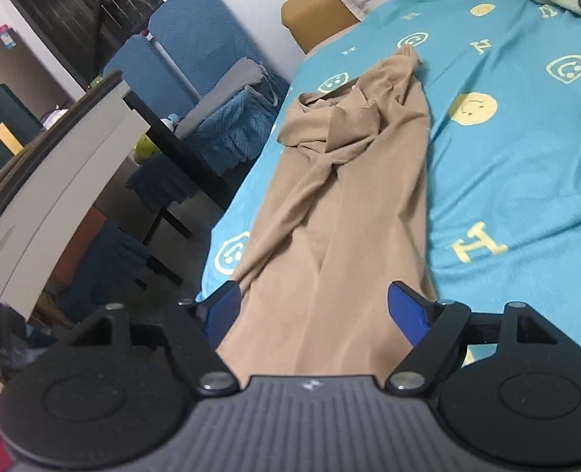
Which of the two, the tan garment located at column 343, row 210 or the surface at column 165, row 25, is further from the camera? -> The surface at column 165, row 25.
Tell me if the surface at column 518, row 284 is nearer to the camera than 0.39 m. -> Yes.
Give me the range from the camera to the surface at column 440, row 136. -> 0.342 m.
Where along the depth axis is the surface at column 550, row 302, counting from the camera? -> 0.172 m.
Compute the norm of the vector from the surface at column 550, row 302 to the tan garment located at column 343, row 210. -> 0.223 m.
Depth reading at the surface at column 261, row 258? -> 0.387 m.
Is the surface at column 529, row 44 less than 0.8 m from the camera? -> Yes.
